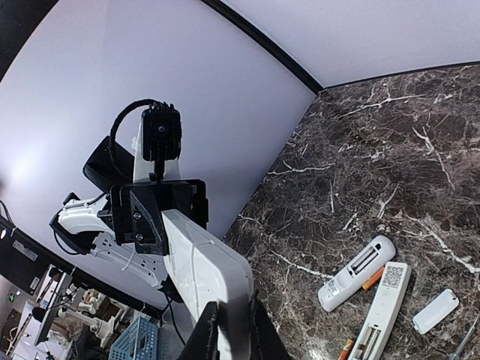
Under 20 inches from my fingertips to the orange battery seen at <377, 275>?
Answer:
Yes
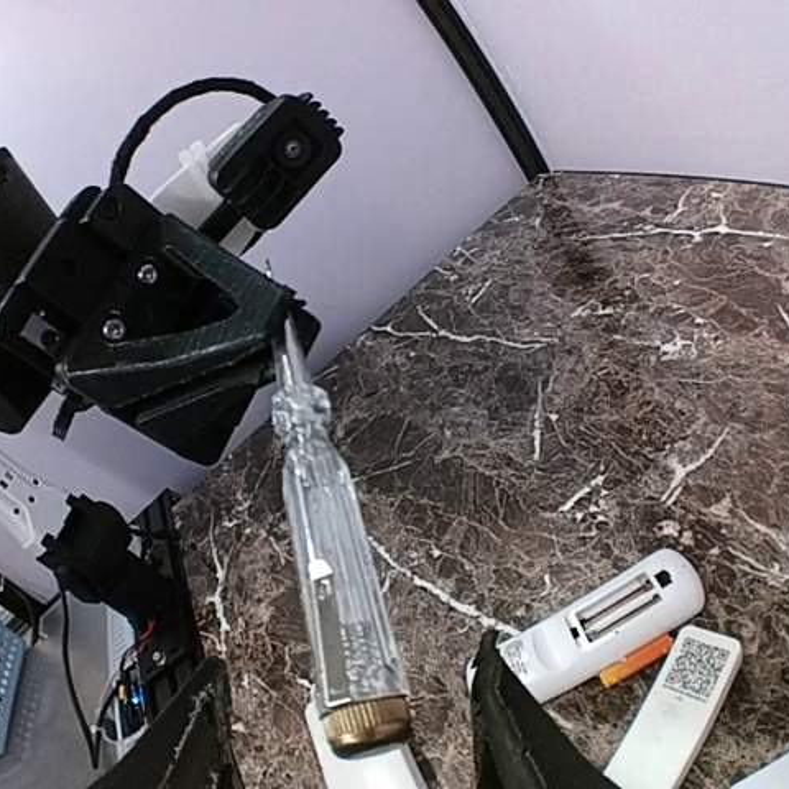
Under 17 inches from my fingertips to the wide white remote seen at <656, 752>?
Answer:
Yes
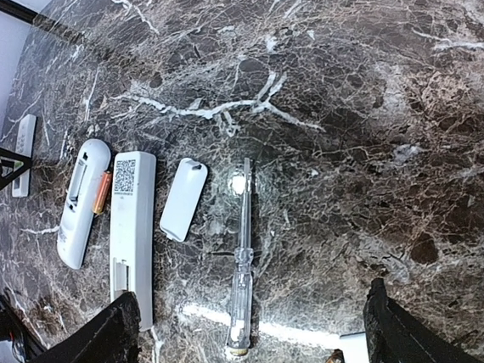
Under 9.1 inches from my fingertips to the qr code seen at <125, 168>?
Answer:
Yes
